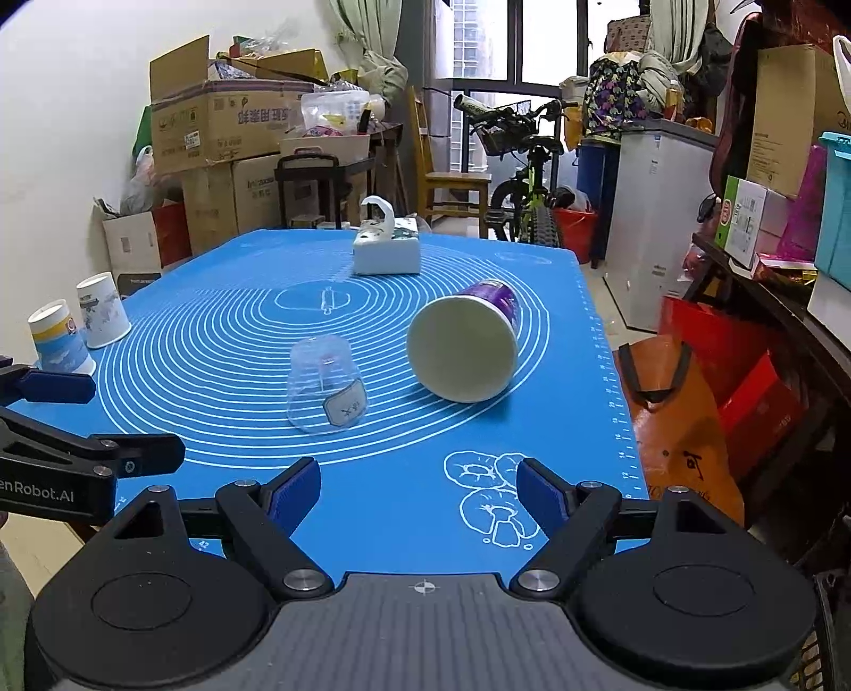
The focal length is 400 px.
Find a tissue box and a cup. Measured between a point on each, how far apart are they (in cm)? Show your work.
Tissue box: pixel (382, 253), depth ≈ 51.0 cm
Cup: pixel (462, 339), depth ≈ 27.6 cm
Offset across the image ≈ 15.9 cm
Depth offset = 51.0 - 27.6 = 23.4 cm
Straight-line distance = √(offset across the image² + depth offset²) = √(15.9² + 23.4²) = 28.3 cm
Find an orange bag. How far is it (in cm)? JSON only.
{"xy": [669, 397], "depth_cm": 60.2}
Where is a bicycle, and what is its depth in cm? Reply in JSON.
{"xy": [506, 131], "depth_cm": 132.6}
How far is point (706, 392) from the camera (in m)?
0.622
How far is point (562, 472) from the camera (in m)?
0.239
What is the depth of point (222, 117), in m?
0.743
